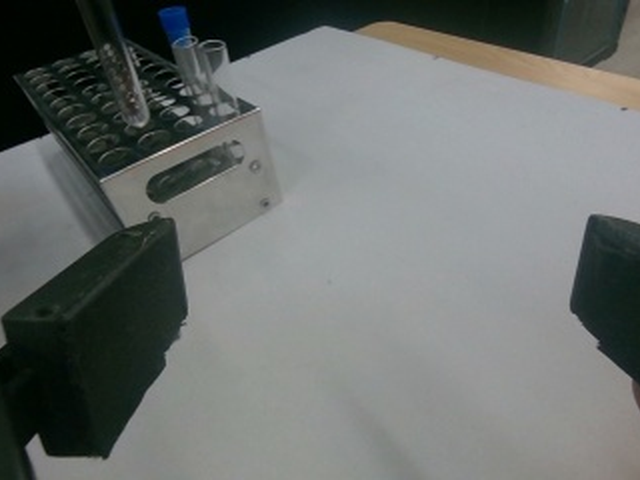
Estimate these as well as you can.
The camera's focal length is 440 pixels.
How far off is pixel (147, 147) from whoever took this picture in meters? -> approximately 0.254 meters
How far into the scene is pixel (15, 279), counting from the camera in meters? -> approximately 0.301 meters
Nearer to camera: pixel (183, 243), or pixel (133, 265)? -> pixel (133, 265)
distance from camera to pixel (591, 149) in meters? -> approximately 0.305 meters
Depth check: which is nearer the camera, pixel (233, 417) or pixel (217, 165)? -> pixel (233, 417)
Find the real distance, not the image one, between pixel (233, 417) and pixel (133, 265). In meters, please. -> approximately 0.150 meters
how far is pixel (217, 165) from pixel (591, 149) in real life
In meters, please. -> approximately 0.265 meters
